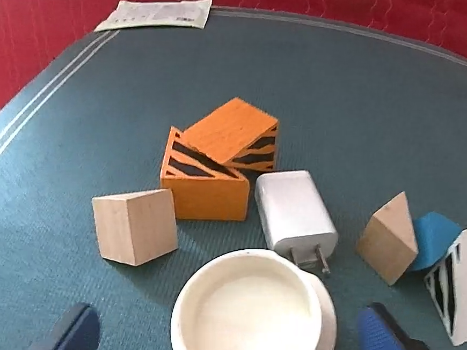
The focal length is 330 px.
Viewing this photo upside down, on which side of the wooden prism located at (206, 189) does the white charger plug appear: left or right?
left
To grab the wooden prism from the side while staying clear of the white charger plug, approach from its right or left side, camera's view?
left
